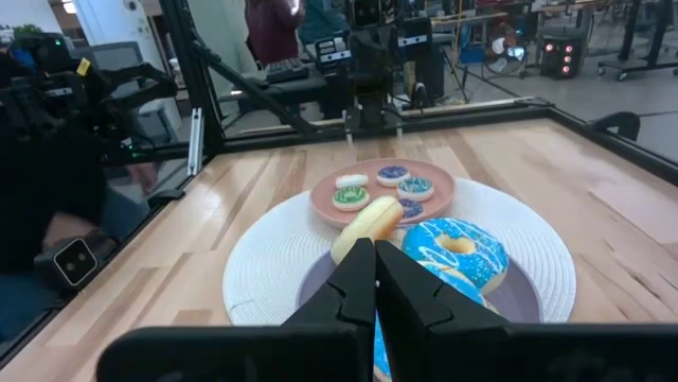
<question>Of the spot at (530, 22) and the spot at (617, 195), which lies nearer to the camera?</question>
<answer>The spot at (617, 195)</answer>
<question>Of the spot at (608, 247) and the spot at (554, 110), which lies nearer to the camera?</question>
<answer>The spot at (608, 247)</answer>
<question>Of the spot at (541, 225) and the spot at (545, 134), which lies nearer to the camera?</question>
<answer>The spot at (541, 225)</answer>
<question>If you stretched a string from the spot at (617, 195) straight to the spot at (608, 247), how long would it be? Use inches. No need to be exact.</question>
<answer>5 in</answer>
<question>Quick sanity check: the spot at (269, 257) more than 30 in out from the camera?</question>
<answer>No</answer>
